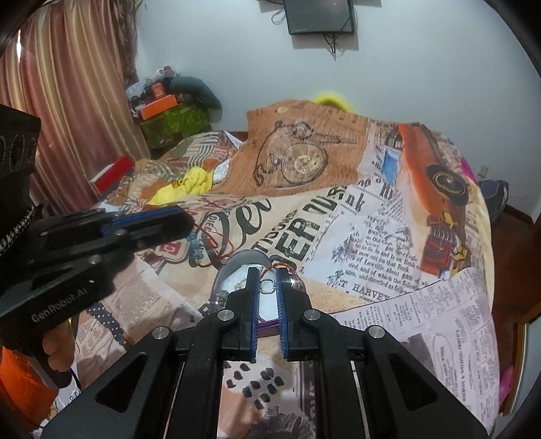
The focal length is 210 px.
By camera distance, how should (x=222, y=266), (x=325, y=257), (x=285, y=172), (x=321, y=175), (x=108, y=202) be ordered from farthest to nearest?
(x=108, y=202)
(x=285, y=172)
(x=321, y=175)
(x=325, y=257)
(x=222, y=266)

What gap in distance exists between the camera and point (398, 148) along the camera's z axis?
1.737 feet

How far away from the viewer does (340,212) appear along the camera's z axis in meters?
0.316

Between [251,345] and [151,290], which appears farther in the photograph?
[151,290]

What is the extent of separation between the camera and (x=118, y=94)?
119.5 cm

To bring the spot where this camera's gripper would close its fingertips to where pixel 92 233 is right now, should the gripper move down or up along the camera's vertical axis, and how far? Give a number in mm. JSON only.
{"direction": "up", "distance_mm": 30}

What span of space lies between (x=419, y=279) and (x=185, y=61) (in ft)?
6.534

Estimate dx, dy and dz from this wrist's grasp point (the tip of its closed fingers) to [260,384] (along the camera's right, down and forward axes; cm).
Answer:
(-0.4, 11.1, 2.0)

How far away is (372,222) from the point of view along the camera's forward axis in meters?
0.280

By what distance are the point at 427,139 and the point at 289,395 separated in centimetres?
73.0

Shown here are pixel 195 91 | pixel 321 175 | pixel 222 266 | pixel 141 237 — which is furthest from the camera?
pixel 195 91

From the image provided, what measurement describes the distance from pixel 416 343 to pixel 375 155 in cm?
44.7

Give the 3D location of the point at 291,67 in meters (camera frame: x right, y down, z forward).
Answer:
(0.187, -1.015, 1.073)

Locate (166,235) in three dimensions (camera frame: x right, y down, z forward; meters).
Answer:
(-0.057, 0.007, 0.114)

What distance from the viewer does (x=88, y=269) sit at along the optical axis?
2.44 inches

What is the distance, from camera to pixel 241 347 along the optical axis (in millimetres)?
65

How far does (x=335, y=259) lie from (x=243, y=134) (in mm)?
841

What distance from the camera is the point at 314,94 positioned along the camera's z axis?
115.9cm

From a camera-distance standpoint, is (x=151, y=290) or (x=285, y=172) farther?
(x=285, y=172)

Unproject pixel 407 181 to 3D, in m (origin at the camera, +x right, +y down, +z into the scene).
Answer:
(0.367, -0.106, 0.431)

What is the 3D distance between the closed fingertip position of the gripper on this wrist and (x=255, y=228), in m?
0.213

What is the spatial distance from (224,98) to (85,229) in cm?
169.4

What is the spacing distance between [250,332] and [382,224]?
0.901 ft

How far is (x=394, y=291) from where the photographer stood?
8.00 inches

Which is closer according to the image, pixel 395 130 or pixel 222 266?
pixel 222 266

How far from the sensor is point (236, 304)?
0.285 feet

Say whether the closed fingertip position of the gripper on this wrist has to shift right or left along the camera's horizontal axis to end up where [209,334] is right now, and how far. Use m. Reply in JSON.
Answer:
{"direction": "left", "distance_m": 0.020}
